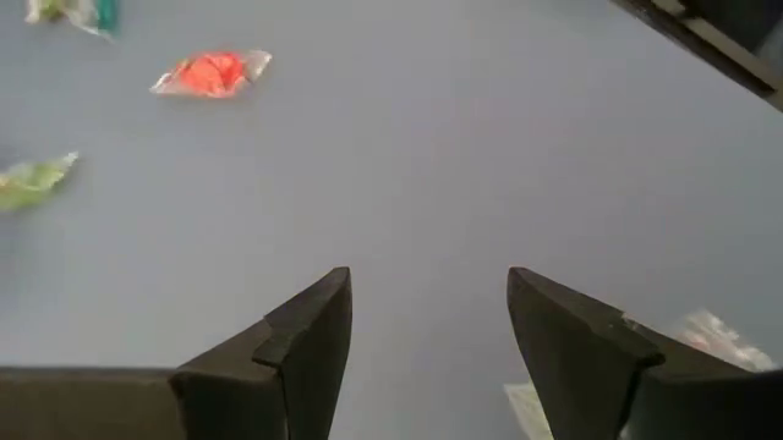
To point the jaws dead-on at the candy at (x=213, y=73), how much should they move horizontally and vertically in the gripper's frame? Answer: 0.125 metres to the left, then 0.060 metres up.
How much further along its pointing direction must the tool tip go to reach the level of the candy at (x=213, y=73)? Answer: 0.168 metres.
